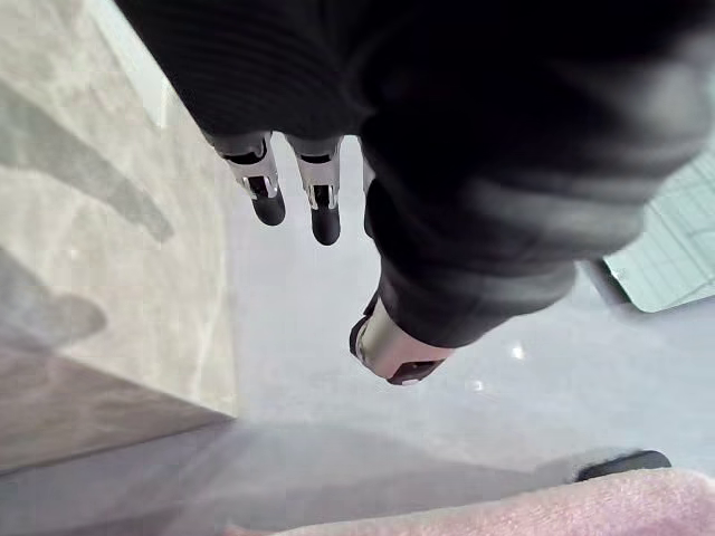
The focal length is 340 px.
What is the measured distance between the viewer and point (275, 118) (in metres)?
0.089

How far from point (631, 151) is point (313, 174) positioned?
12.0 centimetres

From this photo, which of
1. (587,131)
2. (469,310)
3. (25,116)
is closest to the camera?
(587,131)

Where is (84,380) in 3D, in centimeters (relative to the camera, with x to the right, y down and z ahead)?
(-10.8, 3.8, 12.9)

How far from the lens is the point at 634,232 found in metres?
0.058

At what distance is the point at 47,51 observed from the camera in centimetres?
12.5

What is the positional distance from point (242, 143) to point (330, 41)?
0.243 feet

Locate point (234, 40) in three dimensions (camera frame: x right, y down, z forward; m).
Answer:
(-0.025, -0.046, 0.065)

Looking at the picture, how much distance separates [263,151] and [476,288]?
0.107m

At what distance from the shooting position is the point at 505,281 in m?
0.061

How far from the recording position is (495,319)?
70mm

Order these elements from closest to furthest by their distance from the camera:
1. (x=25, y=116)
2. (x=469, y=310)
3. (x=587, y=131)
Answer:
(x=587, y=131), (x=469, y=310), (x=25, y=116)

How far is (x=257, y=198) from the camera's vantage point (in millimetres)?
163

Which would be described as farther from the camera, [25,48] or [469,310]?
[25,48]

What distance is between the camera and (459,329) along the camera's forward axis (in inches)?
2.88

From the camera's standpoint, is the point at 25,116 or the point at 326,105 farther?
the point at 25,116

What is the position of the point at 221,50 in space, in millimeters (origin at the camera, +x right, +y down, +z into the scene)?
(-29, -46, 67)

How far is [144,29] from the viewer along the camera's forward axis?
2.40 inches

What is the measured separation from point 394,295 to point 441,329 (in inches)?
0.52

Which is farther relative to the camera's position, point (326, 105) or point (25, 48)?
point (25, 48)

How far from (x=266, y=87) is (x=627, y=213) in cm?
7.7

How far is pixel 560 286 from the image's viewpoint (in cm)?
6.5
